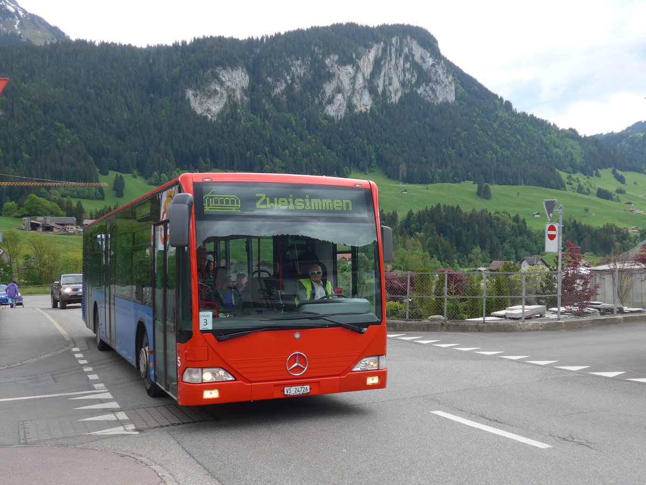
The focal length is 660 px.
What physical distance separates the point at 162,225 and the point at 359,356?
2779 millimetres

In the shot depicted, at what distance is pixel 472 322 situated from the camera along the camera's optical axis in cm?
1800

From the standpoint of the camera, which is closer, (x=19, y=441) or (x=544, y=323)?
(x=19, y=441)

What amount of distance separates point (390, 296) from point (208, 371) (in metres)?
13.2

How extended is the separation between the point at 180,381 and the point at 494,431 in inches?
127

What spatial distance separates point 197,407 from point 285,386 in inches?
63.9

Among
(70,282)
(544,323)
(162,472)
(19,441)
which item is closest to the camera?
(162,472)

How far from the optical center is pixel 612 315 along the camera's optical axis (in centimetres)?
1988

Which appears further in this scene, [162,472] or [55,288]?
[55,288]

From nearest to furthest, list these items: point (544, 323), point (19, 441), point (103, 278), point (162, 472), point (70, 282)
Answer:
1. point (162, 472)
2. point (19, 441)
3. point (103, 278)
4. point (544, 323)
5. point (70, 282)

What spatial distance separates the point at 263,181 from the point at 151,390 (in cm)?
334

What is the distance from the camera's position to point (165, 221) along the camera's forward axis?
774cm

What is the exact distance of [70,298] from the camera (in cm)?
3262

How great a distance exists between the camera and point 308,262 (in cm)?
729

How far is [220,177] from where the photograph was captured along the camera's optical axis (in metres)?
7.14

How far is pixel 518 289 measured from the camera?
1917 cm

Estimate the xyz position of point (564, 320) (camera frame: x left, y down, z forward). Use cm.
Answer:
(-662, 215, 1811)

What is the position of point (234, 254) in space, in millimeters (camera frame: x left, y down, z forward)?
(921, 127, 6918)

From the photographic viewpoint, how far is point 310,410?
25.6ft

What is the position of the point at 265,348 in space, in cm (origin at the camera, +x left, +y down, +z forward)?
(60, 111, 691)

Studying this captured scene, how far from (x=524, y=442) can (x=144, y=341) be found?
5.09 m

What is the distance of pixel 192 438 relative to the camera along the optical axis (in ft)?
21.3

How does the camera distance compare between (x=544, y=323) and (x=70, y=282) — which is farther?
(x=70, y=282)
